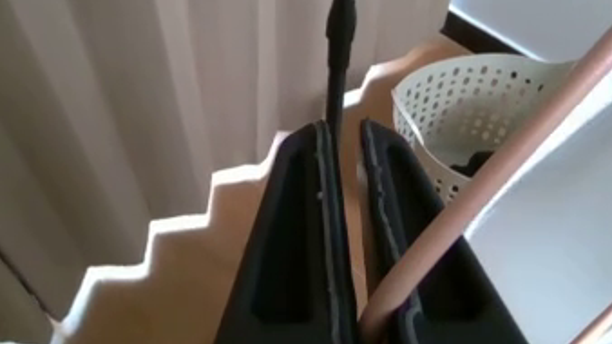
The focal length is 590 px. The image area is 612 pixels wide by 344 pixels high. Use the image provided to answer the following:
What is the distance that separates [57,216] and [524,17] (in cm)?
126.7

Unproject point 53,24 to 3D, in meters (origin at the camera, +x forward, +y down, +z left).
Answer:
(0.781, -0.199, 0.341)

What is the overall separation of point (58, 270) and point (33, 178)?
262mm

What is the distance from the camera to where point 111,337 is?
49.35 inches

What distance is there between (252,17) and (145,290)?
0.660 meters

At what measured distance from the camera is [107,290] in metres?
1.319

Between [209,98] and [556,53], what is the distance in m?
0.988

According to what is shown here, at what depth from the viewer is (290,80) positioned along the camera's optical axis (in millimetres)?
1317

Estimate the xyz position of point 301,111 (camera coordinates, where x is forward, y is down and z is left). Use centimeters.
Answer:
(144.8, -14.9, 1.4)

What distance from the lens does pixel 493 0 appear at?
5.311ft

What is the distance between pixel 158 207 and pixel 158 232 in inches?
3.66

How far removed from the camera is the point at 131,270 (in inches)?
52.29

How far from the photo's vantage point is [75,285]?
47.58 inches

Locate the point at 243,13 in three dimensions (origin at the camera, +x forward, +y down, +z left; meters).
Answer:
(1.057, -0.286, 0.114)

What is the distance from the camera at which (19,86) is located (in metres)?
0.806

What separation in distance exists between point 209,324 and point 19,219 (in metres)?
0.476

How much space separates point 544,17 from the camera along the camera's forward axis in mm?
1545

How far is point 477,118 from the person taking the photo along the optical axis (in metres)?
1.460
